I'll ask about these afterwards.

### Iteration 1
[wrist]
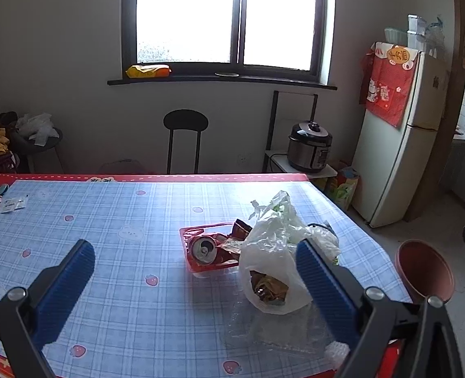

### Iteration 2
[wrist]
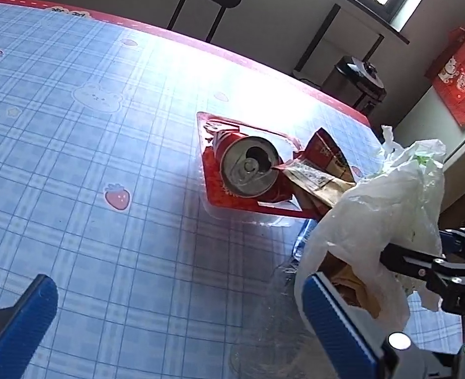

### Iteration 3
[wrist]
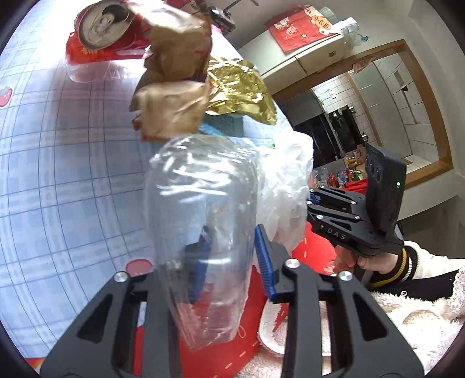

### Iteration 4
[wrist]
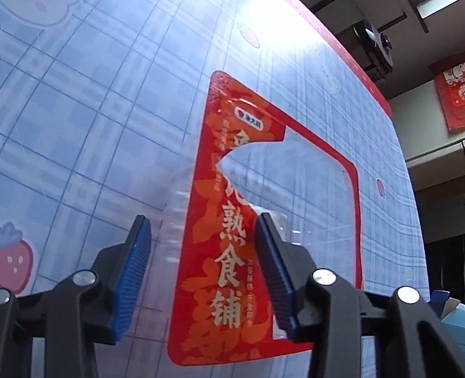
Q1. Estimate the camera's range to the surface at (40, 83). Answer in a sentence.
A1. I'd estimate 0.114 m.

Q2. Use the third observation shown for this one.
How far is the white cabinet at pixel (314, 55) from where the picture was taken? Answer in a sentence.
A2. It's 1.127 m away.

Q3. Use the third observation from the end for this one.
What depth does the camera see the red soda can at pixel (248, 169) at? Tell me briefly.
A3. 0.268 m from the camera.

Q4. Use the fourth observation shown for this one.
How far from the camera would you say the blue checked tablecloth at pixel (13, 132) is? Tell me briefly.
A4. 0.102 m.

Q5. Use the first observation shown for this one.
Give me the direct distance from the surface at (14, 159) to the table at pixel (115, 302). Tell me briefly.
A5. About 0.965 m, straight-line.

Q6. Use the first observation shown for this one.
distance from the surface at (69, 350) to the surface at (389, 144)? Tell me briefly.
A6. Around 1.960 m.

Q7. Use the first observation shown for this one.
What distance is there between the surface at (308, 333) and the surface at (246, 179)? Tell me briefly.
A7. Straight line: 0.548 m.

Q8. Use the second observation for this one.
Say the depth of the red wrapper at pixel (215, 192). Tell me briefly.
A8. Close to 0.271 m.

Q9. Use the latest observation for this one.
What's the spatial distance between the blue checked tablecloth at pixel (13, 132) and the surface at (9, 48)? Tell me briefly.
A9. Somewhere around 0.047 m.

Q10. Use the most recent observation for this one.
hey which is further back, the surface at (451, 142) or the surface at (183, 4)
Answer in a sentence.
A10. The surface at (451, 142) is further away.

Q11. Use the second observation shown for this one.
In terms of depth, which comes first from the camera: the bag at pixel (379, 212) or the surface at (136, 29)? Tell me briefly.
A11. Should be the bag at pixel (379, 212).

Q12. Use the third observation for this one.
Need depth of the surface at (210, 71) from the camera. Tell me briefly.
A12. About 0.179 m from the camera.

